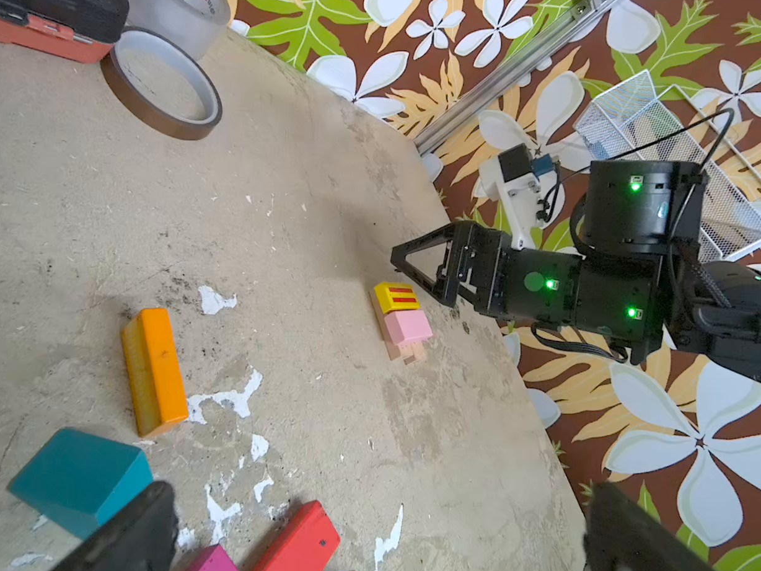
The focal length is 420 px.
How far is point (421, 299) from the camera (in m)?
0.55
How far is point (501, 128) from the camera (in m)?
0.83
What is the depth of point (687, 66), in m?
0.65
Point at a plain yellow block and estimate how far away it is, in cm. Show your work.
Position in the image: (150, 349)
Endpoints: (143, 310), (164, 430)
Apparent size = √((164 - 143)² + (430 - 310)²) = 122 px
Actual size ≈ 5.9 cm
Depth = focal length · actual size / apparent size = 420 · 5.9 / 122 = 20.3 cm
